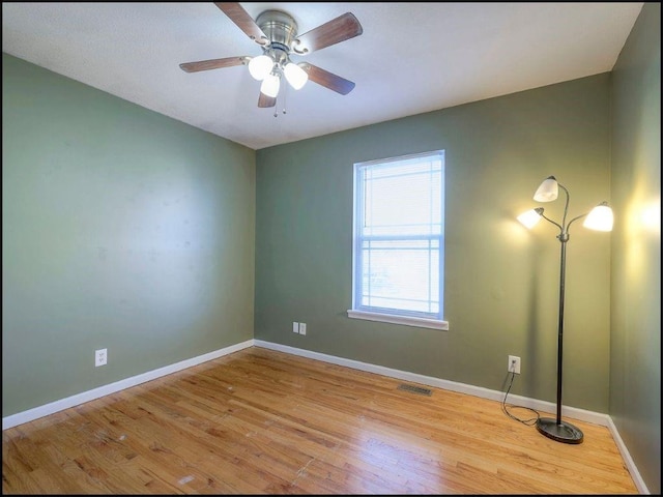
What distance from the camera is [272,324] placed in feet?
12.1

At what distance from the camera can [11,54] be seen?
2.02 meters

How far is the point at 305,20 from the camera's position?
1.73 metres

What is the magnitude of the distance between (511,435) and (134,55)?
3.38m

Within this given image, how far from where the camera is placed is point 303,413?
226 centimetres

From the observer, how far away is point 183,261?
10.1ft

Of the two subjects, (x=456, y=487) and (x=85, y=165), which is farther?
(x=85, y=165)

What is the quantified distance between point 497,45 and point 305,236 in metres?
2.29

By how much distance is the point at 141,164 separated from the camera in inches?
107

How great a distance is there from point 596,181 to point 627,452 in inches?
64.3

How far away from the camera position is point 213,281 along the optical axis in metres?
3.38

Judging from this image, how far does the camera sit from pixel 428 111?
2750 millimetres

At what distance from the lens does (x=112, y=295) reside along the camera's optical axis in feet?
8.34

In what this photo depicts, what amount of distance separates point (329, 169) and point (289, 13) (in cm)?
168

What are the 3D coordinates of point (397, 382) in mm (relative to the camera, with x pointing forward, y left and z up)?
(2793, -575, -1173)

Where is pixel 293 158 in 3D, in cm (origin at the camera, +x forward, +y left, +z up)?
(355, 42, 100)

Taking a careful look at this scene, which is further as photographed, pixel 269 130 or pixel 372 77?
pixel 269 130

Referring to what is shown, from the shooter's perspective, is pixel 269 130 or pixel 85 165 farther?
pixel 269 130

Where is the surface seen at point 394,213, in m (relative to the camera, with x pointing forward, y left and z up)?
(2.97, -0.58, 0.32)

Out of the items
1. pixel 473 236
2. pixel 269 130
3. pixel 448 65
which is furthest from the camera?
pixel 269 130

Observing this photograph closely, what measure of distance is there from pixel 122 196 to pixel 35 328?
3.63ft

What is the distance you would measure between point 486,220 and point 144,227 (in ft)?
9.33

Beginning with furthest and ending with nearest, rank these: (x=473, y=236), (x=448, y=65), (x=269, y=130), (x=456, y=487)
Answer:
(x=269, y=130)
(x=473, y=236)
(x=448, y=65)
(x=456, y=487)
